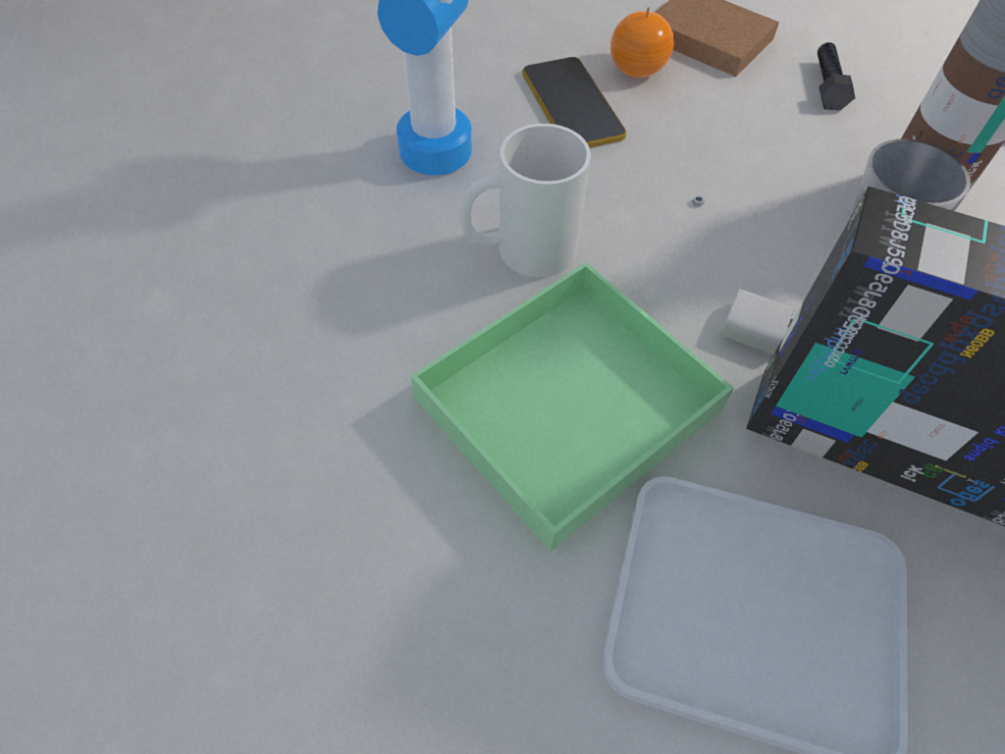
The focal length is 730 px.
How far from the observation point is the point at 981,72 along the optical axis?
0.576m

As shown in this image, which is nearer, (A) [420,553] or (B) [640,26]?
(A) [420,553]

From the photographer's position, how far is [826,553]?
50.5cm

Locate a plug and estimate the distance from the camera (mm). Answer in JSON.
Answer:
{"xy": [757, 321], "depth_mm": 591}

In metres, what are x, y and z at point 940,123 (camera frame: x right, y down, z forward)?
(0.372, -0.216, 0.622)

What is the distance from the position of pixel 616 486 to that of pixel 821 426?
154 millimetres

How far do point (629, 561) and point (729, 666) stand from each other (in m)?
0.088

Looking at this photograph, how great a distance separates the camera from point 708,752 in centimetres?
43.9

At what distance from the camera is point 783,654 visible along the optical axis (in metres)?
0.468

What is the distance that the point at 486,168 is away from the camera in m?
0.719

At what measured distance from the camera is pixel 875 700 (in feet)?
1.488

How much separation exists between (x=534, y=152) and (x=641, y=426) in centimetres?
24.5

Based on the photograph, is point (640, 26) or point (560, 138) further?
point (640, 26)

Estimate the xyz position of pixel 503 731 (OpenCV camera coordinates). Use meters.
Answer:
(0.001, 0.215, 0.444)

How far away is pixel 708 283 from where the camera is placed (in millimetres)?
642

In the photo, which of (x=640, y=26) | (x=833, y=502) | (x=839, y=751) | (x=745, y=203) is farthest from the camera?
(x=640, y=26)

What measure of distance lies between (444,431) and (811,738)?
0.312m

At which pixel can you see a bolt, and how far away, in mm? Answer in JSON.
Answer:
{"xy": [833, 80], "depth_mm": 754}

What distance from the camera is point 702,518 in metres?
0.518
